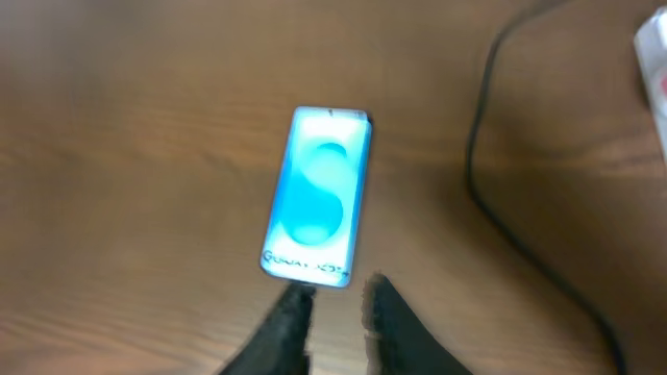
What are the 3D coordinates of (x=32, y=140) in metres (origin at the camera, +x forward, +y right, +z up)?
(0.392, -0.348, 0.054)

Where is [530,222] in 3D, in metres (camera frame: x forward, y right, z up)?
(0.277, 0.166, -0.030)

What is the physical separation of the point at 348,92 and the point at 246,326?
241 mm

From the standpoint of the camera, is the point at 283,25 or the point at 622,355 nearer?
the point at 622,355

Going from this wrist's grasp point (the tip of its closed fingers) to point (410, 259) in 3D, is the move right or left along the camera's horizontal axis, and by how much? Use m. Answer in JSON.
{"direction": "right", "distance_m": 0.067}

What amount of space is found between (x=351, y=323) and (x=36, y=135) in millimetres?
417

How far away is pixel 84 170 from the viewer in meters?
0.366

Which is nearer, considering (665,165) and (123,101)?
(665,165)

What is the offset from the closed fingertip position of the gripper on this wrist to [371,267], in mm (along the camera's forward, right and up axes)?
(191, 35, -34)

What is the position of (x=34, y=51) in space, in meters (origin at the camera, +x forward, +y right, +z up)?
(0.441, -0.389, 0.177)

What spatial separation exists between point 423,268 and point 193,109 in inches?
11.32

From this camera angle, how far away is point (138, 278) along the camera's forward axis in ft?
1.035

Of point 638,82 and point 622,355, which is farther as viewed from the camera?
point 638,82

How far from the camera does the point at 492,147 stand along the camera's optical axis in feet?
0.995

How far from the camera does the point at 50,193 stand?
363mm

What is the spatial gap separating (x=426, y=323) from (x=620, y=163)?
211 mm

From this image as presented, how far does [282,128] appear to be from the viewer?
1.127ft

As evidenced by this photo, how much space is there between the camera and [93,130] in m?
0.382

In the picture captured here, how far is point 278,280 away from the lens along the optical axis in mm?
294

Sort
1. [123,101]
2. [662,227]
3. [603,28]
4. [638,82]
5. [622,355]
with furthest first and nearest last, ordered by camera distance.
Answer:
[123,101] → [603,28] → [638,82] → [662,227] → [622,355]

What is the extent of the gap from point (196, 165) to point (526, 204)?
1.020 ft

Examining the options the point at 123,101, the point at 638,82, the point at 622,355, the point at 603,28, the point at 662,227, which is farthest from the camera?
the point at 123,101

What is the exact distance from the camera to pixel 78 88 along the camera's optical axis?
40.8 cm

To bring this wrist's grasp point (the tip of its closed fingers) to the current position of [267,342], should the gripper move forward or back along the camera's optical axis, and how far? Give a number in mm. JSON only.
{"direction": "back", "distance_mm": 29}

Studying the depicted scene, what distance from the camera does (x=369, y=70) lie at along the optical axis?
1.147 ft

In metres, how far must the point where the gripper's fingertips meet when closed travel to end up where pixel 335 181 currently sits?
0.216

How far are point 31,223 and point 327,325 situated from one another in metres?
0.332
